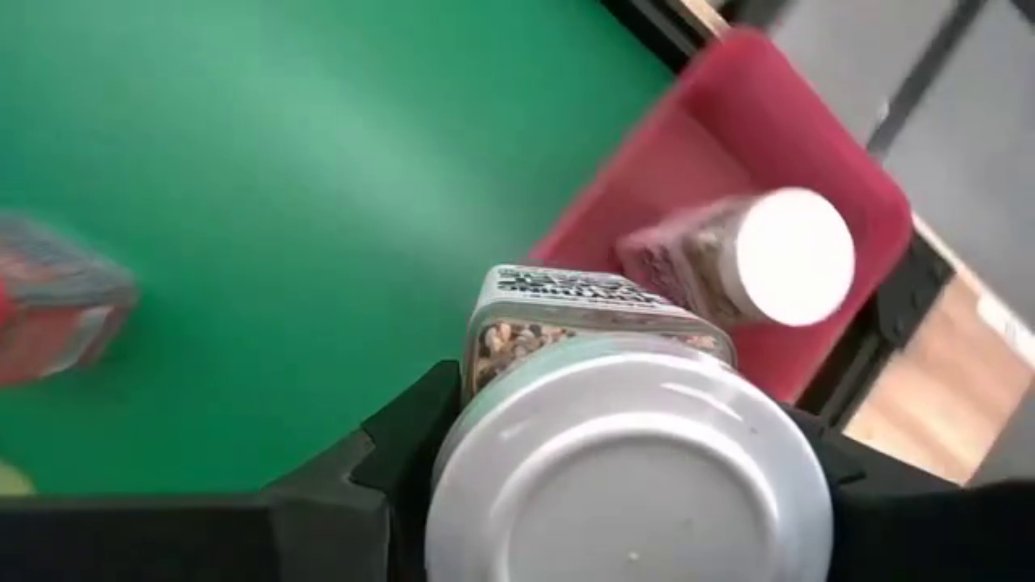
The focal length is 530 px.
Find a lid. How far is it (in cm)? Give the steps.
Pixel: (796, 248)
Endpoints: (795, 188), (795, 325)
Size in the image = 325 − 188 = 137 px
Physical size ≈ 4.4 cm
Depth = focal length × physical size ÷ size in the image = 530 × 4.4 ÷ 137 = 17.0 cm
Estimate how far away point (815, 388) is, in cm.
29.3
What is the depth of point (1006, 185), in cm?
33.0
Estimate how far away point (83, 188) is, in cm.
22.6
